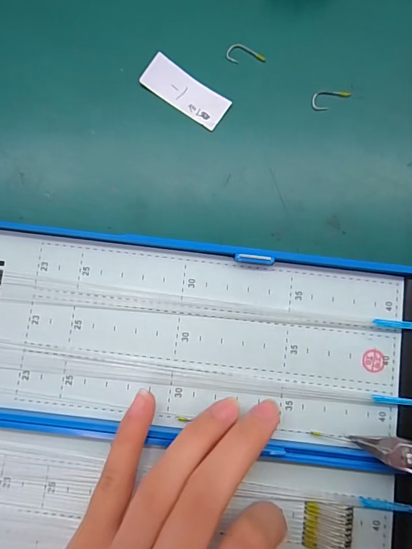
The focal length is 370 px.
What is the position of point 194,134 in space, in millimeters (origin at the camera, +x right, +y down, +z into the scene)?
(-6, -72, 189)

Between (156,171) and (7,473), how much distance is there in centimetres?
15.6

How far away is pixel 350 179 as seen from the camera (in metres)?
0.187

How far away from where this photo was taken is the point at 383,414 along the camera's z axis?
0.171 metres

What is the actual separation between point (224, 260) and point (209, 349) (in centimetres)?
4.3

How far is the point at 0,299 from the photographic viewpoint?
17.5 cm

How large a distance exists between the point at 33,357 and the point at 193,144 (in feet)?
0.425

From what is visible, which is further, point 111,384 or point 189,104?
point 189,104

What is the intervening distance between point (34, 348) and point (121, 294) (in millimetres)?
47

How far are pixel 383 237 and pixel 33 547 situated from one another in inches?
8.53

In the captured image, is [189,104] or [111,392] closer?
[111,392]

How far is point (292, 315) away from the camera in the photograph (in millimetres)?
176

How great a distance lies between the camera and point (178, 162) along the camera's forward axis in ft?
0.615

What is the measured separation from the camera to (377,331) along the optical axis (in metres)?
0.176

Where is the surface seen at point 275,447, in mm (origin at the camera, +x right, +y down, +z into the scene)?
(30, 75, 161)

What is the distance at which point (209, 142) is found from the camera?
18.9 cm

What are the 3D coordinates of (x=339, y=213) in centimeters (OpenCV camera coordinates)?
(6.7, -3.1, 18.6)

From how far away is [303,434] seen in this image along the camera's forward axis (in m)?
0.170

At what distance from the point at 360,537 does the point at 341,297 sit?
0.106m

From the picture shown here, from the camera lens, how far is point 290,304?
0.177 m
